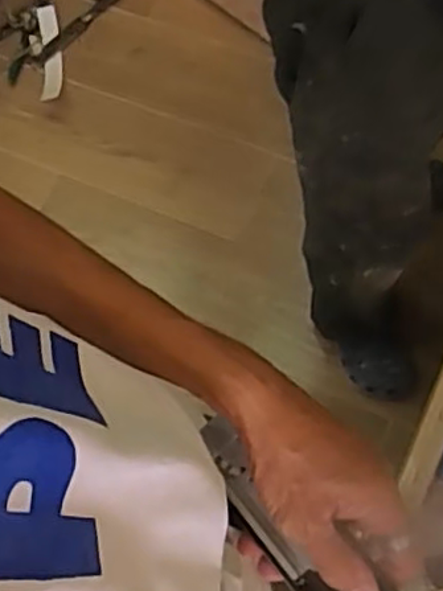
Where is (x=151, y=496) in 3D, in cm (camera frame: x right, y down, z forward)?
(-2.9, 8.3, 31.8)

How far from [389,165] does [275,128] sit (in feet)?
2.67

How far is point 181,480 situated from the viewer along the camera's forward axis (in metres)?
0.33

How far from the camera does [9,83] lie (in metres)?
1.68

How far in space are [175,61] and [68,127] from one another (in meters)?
0.26

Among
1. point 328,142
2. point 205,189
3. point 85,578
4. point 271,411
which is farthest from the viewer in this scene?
point 205,189

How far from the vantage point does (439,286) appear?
4.624 feet

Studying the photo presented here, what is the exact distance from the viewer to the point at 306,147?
893 millimetres

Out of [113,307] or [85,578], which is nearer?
[85,578]

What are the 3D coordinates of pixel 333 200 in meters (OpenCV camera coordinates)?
(0.133, -0.113, 0.924)

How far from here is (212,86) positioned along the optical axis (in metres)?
1.62

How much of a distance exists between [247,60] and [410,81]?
990mm

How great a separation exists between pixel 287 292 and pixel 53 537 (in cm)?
124.1

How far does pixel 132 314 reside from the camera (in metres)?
0.41

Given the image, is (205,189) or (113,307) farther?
(205,189)

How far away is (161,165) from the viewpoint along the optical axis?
1586 mm

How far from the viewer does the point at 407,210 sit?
2.875ft

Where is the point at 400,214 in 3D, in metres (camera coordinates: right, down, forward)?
(0.203, -0.092, 0.885)

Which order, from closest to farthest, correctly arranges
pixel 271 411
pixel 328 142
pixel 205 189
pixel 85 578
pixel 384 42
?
1. pixel 85 578
2. pixel 271 411
3. pixel 384 42
4. pixel 328 142
5. pixel 205 189

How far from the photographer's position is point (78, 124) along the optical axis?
1.61m

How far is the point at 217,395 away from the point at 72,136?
130.1 cm

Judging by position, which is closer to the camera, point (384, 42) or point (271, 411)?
point (271, 411)

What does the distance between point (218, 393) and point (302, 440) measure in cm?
4.9
